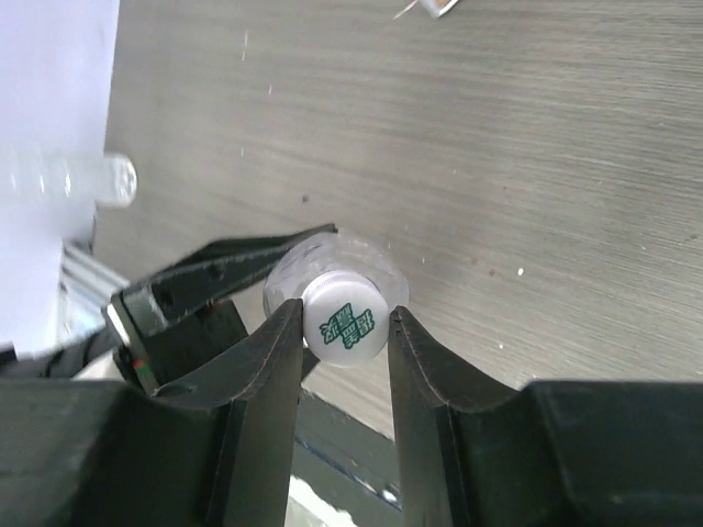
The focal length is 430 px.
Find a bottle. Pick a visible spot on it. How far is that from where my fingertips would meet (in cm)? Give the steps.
Where the fingertips would meet: at (345, 315), depth: about 14.9 cm
Bottle: at (35, 176), depth: about 46.8 cm
Ahead = object depth - fingertip depth = 46.8 - 14.9 = 31.9 cm
Right of the fingertips: about -34.6 cm
Down from the fingertips: about -11.3 cm
Straight-line distance = sqrt(ahead^2 + right^2 + down^2) = sqrt(31.9^2 + (-34.6)^2 + (-11.3)^2) = 48.4 cm
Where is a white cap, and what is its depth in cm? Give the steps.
Pixel: (345, 307)
Opposite edges: (344, 270), (347, 365)
Size in the image = sqrt((347 - 344)^2 + (365 - 270)^2) = 95 px
Actual size: about 3.3 cm
Distance from the camera = focal length * actual size / size in the image = 430 * 3.3 / 95 = 14.9 cm
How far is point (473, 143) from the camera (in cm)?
34.2
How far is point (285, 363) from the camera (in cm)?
11.0
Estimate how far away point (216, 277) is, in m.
0.207
